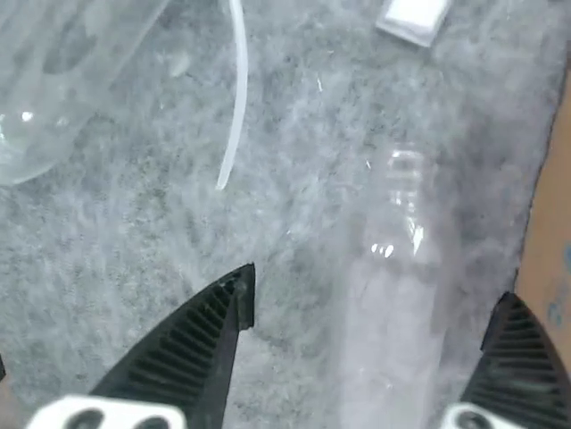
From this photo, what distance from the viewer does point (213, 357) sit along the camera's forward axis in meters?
0.10

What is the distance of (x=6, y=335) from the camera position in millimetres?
176

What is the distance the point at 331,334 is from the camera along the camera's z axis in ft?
0.59

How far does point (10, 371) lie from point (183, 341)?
0.464 ft

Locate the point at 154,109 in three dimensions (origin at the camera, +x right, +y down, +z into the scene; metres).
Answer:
(-0.050, -0.038, 0.146)

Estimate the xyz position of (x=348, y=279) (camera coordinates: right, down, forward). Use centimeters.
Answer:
(2.3, 2.7, 17.1)

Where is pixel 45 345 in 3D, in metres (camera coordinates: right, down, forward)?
(-0.111, 0.058, 0.180)

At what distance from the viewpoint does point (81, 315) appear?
0.17 metres

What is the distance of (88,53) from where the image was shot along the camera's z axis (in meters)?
0.14

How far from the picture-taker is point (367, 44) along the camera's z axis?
14.2 cm

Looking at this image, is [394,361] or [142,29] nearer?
[142,29]

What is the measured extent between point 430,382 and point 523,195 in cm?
9.6

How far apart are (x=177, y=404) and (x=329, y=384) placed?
0.414 feet

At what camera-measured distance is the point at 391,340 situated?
0.18m

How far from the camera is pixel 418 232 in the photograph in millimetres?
164

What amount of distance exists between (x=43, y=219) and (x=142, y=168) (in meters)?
0.05

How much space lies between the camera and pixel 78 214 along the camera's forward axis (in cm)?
15.8

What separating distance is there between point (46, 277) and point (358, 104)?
0.14 metres

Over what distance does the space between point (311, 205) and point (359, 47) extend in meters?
0.06
